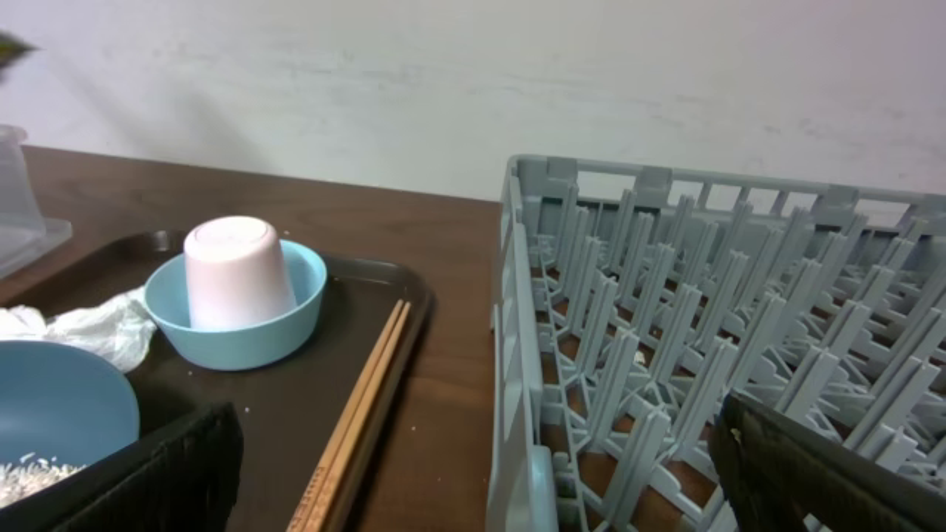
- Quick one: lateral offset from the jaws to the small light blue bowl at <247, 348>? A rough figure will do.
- Left 6 in.
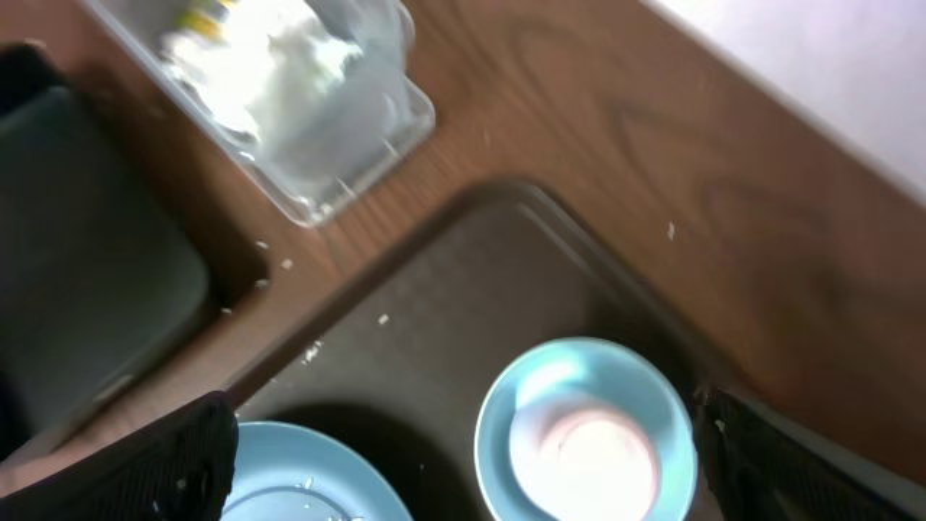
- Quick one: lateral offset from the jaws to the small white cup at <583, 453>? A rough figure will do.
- Right 2 in.
